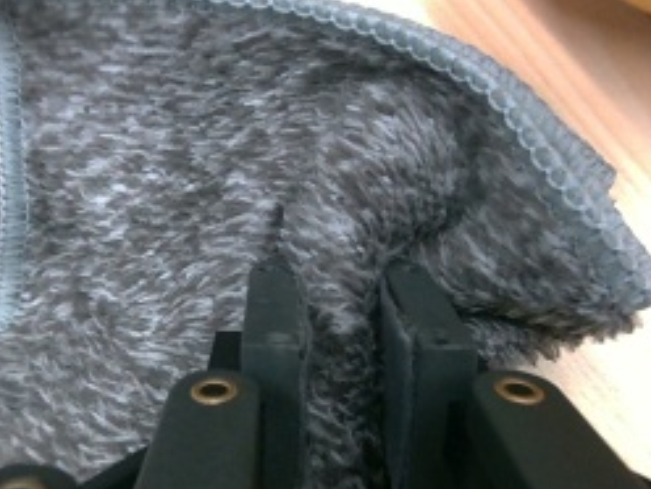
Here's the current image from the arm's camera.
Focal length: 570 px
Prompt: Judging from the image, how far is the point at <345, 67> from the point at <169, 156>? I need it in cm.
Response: Approx. 3.3 centimetres.

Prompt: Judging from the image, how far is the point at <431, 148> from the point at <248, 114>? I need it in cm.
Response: Approx. 3.0 centimetres.

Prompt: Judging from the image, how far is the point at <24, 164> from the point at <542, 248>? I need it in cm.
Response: Approx. 8.7 centimetres.

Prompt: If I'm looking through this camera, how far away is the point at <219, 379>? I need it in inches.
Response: Approx. 2.7 inches.

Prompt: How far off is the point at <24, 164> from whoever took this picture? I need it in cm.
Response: Approx. 9.7 centimetres.

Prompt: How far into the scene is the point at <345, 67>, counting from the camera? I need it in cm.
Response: Approx. 9.2 centimetres.

